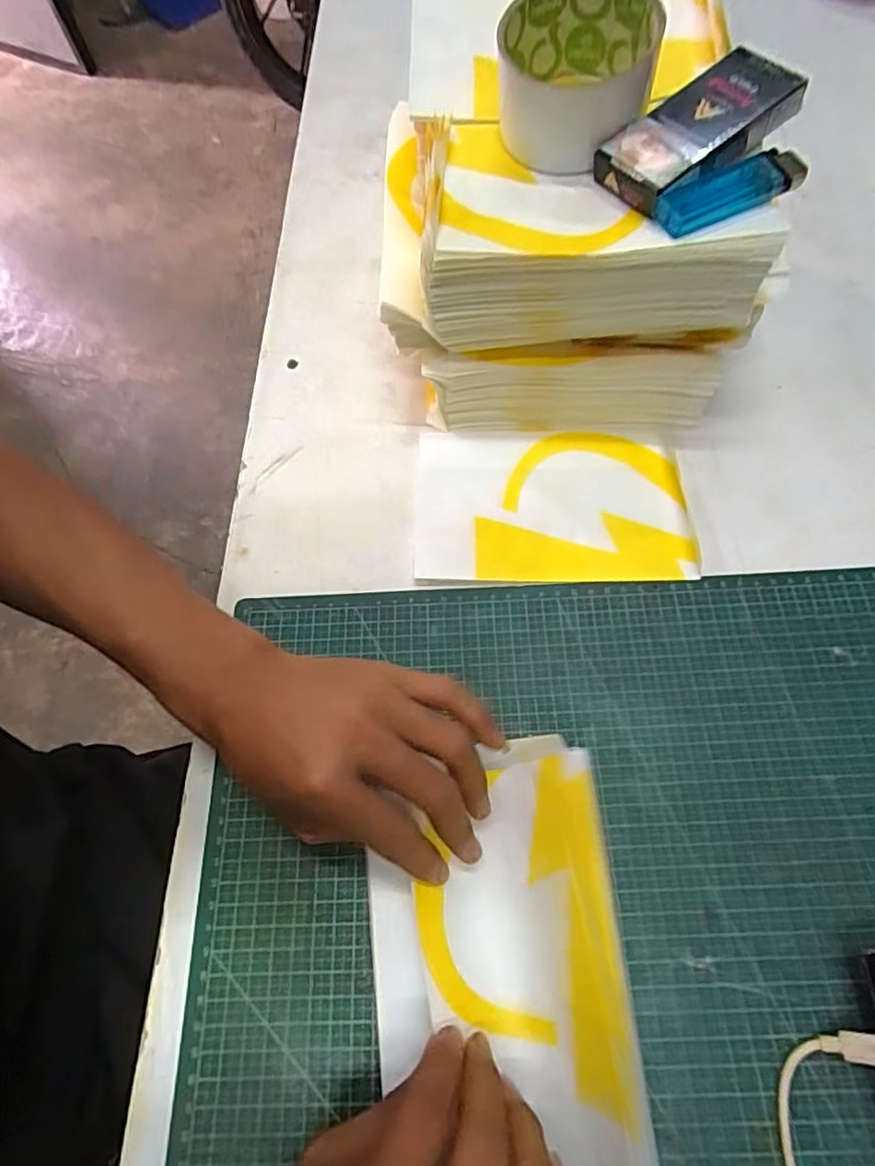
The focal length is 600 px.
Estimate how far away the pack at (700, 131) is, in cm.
31.2
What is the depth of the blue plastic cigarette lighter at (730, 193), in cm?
30.6
